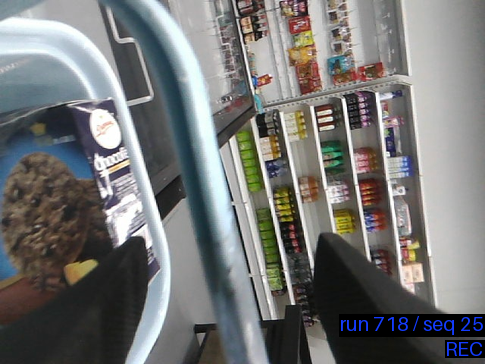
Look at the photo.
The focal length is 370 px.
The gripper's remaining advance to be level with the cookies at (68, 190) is 3.6 in.
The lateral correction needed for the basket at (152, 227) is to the left.
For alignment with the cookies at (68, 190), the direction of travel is left.
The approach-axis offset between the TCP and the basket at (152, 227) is 4.6 in.
